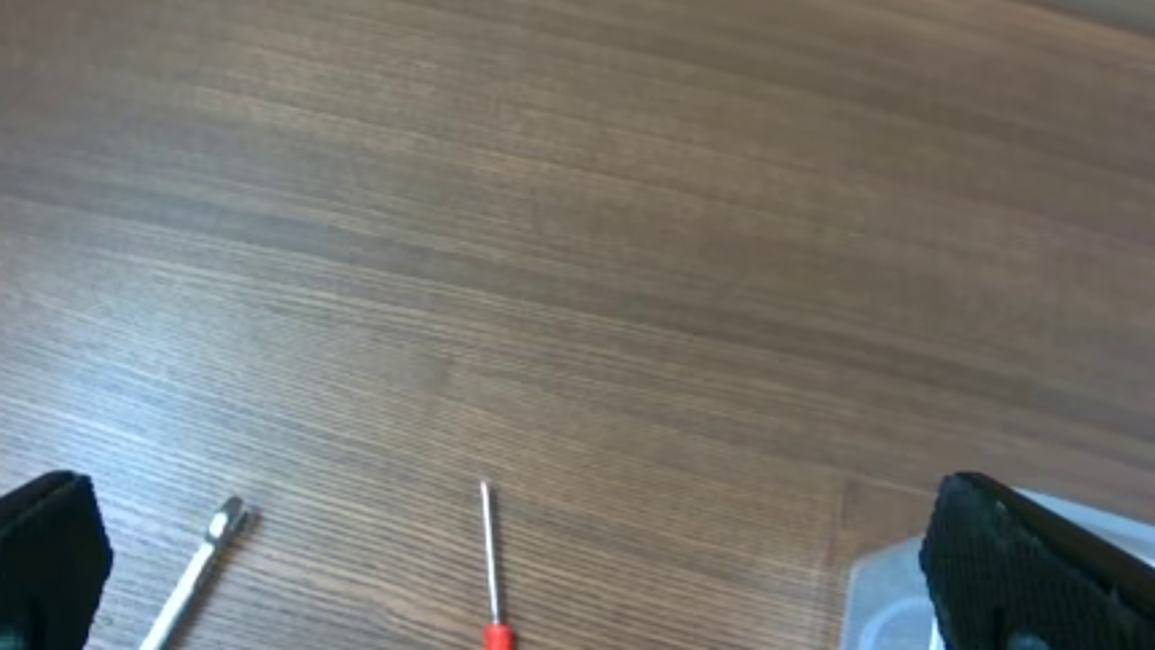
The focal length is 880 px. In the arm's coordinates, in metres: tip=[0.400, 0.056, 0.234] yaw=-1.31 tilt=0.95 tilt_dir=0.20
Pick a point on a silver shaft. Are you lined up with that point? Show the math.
Silver shaft: at (232, 517)
Going straight down, the gripper lands at: (465, 621)
Error right in the image ≈ -0.087 m
Error up in the image ≈ 0.034 m
Image right, in the arm's axes = (cos(yaw), sin(yaw)) = (cos(-1.31), sin(-1.31)) = (0.258, -0.966)
Image up, in the arm's axes = (-sin(yaw), cos(yaw)) = (0.966, 0.258)
Move = error right · image right + error up · image up = -0.087 · (0.258, -0.966) + 0.034 · (0.966, 0.258) = (0.010, 0.093) m
New position = tip + move = (0.400, 0.056) + (0.010, 0.093) = (0.410, 0.149) m
Distance to move = √(0.010² + 0.093²) = 0.094 m
Lined up (within 0.02 m)? 0.094 ≥ 0.02, so no
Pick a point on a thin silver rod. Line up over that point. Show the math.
Thin silver rod: at (482, 482)
Going straight down, the gripper lands at: (465, 621)
Error right in the image ≈ 0.005 m
Error up in the image ≈ 0.049 m
Image right, in the arm's axes = (cos(yaw), sin(yaw)) = (cos(-1.31), sin(-1.31)) = (0.258, -0.966)
Image up, in the arm's axes = (-sin(yaw), cos(yaw)) = (0.966, 0.258)
Move = error right · image right + error up · image up = 0.005 · (0.258, -0.966) + 0.049 · (0.966, 0.258) = (0.049, 0.008) m
New position = tip + move = (0.400, 0.056) + (0.049, 0.008) = (0.449, 0.064) m
Distance to move = √(0.049² + 0.008²) = 0.050 m
Already lined up (within 0.02 m)? 0.050 ≥ 0.02, so no
